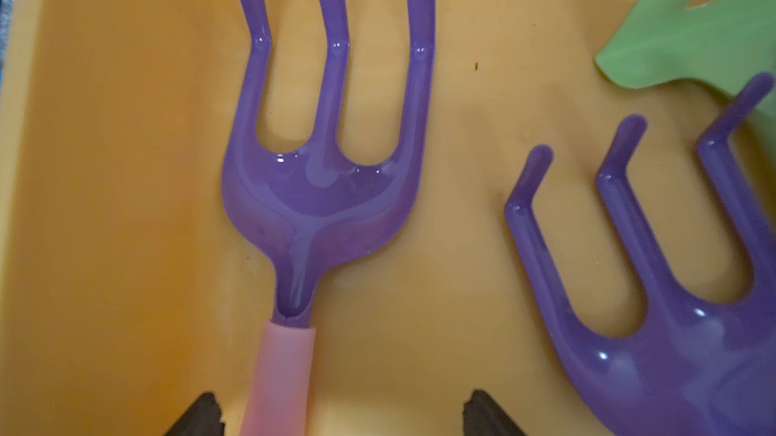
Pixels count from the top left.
1. With y measured downward from the top of the image, whose center has the higher y number, the pale green rake at pixel (x=742, y=32) or the purple rake at pixel (x=326, y=183)?
(A) the purple rake (B) the pale green rake
A
2. Claim one: the pale green rake at pixel (x=742, y=32) sits left of the purple rake at pixel (x=326, y=183). Claim two: the pale green rake at pixel (x=742, y=32) sits right of the purple rake at pixel (x=326, y=183). Which claim is true, the second claim or the first claim?
(A) the first claim (B) the second claim
B
3. Which side of the purple rake at pixel (x=326, y=183) needs a block so the pale green rake at pixel (x=742, y=32) can't slide sideways into it, right or left, from the camera's view?
(A) left (B) right
B
